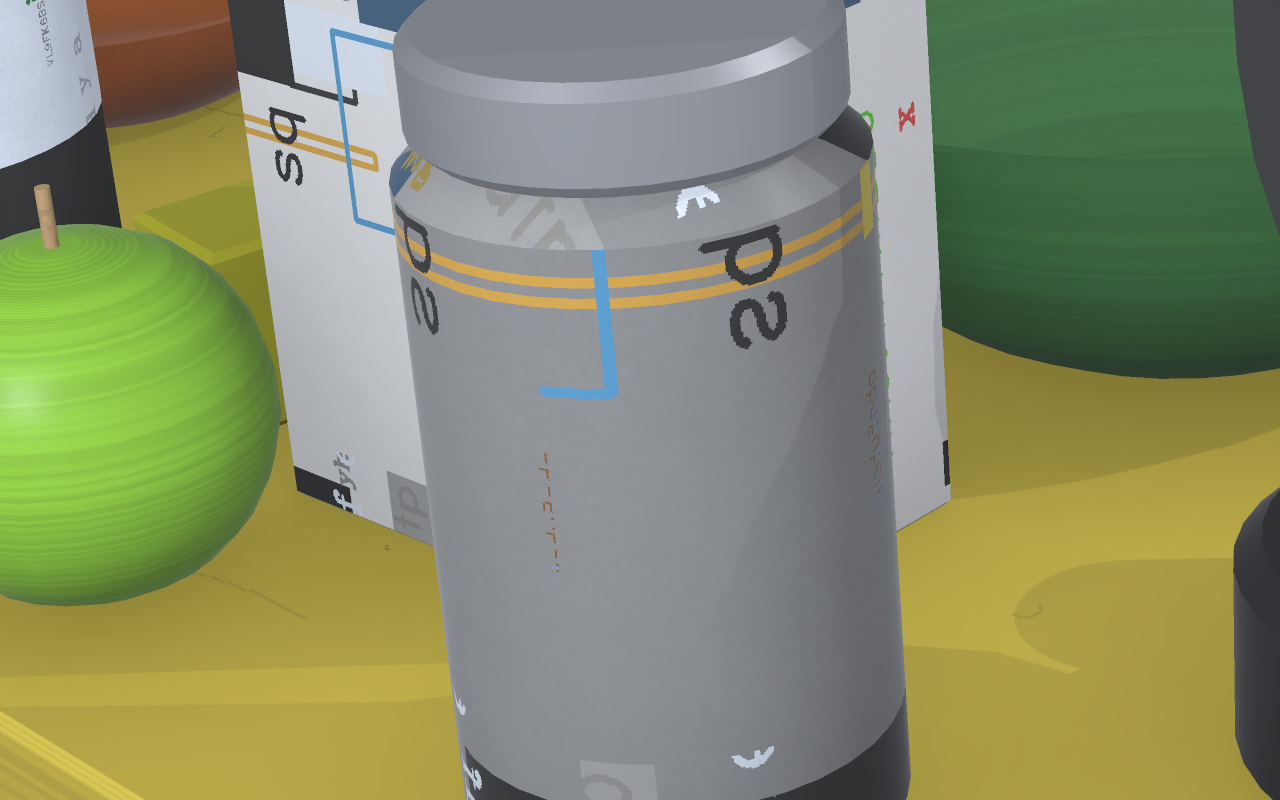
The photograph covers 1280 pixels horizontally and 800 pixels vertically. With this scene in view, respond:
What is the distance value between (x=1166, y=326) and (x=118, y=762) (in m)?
0.186

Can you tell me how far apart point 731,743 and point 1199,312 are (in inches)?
5.95

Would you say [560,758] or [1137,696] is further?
[1137,696]

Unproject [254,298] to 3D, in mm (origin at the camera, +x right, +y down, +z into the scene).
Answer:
(-68, -18, 604)

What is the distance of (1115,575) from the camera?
54.0cm

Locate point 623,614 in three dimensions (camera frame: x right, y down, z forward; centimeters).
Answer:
(-0.2, 2.7, 43.5)

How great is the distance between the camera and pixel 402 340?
1.811 feet

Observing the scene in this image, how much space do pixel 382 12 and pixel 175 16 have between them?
1.012 ft

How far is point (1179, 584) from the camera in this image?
535mm

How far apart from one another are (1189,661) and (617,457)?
12.7 centimetres

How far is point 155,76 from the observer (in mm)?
739

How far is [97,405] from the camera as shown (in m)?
0.525

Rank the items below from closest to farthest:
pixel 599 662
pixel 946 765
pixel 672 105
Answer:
pixel 672 105
pixel 599 662
pixel 946 765

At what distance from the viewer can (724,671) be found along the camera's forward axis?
0.439 m

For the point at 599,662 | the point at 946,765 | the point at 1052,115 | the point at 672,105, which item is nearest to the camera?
the point at 672,105

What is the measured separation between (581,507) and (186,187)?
0.320 meters

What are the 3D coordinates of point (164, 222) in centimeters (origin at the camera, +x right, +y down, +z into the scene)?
(-8.6, -3.2, 61.3)

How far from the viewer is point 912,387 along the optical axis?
551 millimetres

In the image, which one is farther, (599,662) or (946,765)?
(946,765)

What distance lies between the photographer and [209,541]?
545 mm

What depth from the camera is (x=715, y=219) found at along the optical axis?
0.416m

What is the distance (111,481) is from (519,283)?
13.0cm
